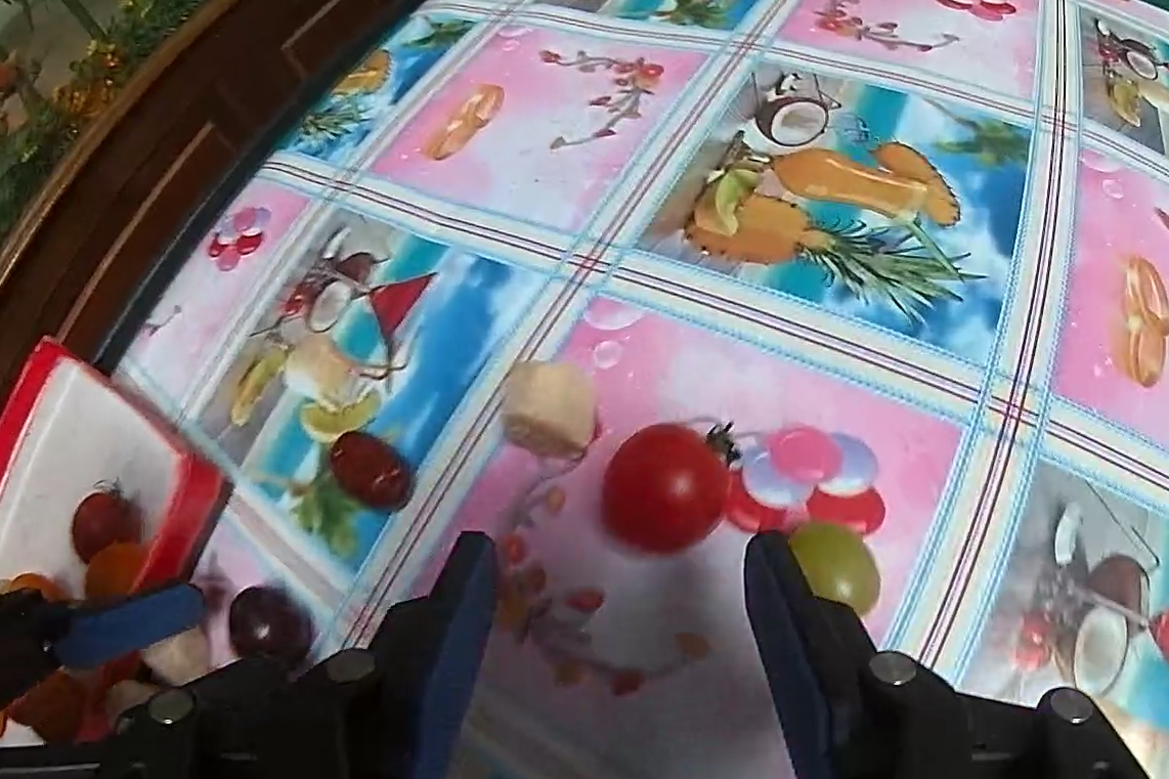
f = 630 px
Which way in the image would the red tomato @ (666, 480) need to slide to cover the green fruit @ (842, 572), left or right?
right
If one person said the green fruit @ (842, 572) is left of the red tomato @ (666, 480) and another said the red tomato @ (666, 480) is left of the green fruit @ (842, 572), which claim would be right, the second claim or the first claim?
the second claim
